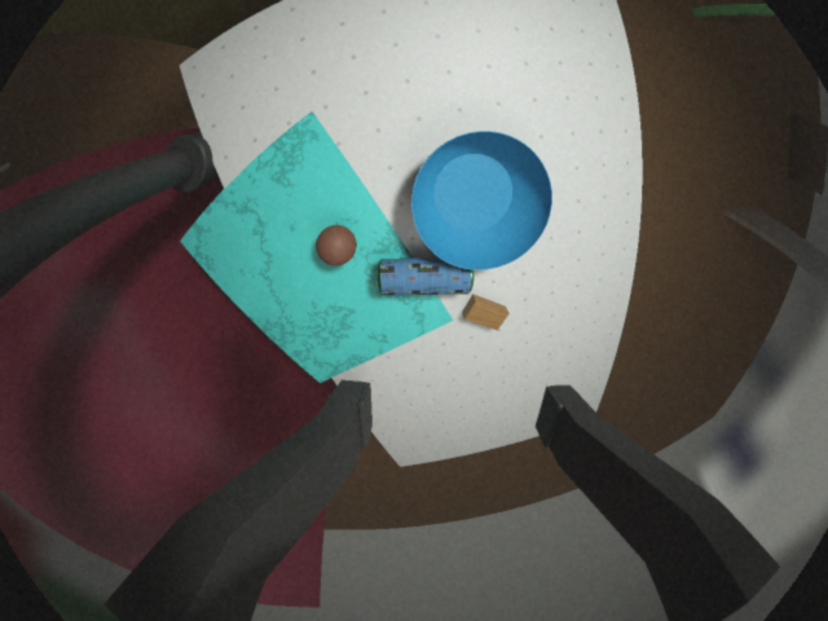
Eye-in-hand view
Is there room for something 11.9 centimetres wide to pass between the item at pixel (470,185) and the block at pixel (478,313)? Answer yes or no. No
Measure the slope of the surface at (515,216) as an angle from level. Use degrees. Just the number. 50
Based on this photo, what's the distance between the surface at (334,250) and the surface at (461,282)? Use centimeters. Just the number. 17.6
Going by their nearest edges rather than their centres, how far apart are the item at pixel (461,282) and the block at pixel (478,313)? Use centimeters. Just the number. 2.9
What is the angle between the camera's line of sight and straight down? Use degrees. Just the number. 36
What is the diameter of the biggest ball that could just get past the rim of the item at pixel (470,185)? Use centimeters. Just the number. 17.6
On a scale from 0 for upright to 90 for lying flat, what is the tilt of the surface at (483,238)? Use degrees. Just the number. 41
